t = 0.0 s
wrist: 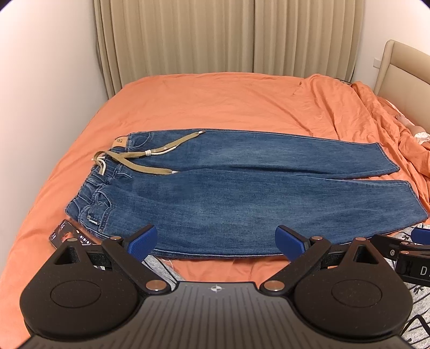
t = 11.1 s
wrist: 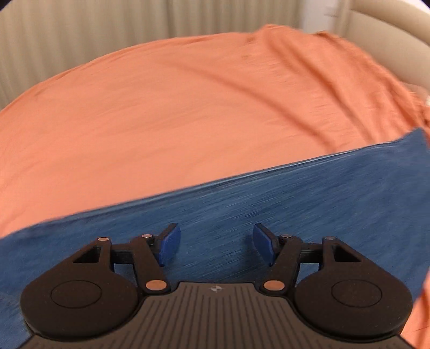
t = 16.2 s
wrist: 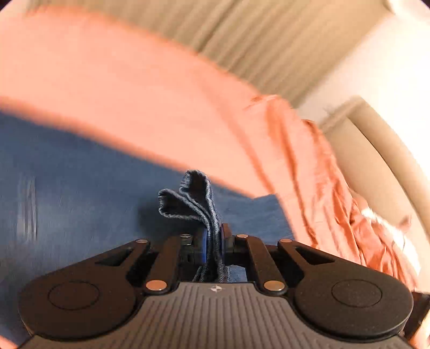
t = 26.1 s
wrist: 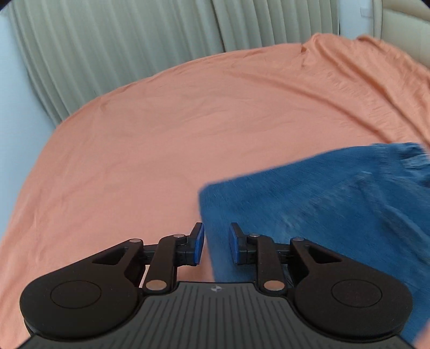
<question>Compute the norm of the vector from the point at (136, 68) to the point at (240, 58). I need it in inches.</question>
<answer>33 inches</answer>
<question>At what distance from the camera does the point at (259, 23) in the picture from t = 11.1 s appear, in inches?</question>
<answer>47 inches</answer>
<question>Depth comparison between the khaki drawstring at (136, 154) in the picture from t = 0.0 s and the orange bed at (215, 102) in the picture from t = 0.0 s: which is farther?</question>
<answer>The orange bed</answer>
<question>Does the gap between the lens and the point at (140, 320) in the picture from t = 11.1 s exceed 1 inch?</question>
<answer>Yes</answer>
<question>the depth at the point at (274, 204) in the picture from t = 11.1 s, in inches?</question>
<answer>7 inches</answer>
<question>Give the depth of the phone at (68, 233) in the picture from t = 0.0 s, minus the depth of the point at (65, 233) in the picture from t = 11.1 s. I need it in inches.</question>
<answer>7 inches</answer>
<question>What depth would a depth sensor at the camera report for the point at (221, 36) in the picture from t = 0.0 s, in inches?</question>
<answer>53 inches</answer>
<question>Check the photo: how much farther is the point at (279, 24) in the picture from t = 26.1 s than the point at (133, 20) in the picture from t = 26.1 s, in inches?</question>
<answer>9 inches</answer>
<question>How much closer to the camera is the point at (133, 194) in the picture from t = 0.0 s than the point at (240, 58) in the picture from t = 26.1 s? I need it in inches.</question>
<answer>11 inches</answer>
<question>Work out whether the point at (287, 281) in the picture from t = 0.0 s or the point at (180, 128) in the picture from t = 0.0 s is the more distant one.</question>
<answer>The point at (180, 128) in the picture from t = 0.0 s</answer>
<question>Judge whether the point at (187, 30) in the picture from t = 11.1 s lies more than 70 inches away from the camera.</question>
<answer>No</answer>
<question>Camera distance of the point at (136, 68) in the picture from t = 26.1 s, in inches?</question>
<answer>45 inches</answer>
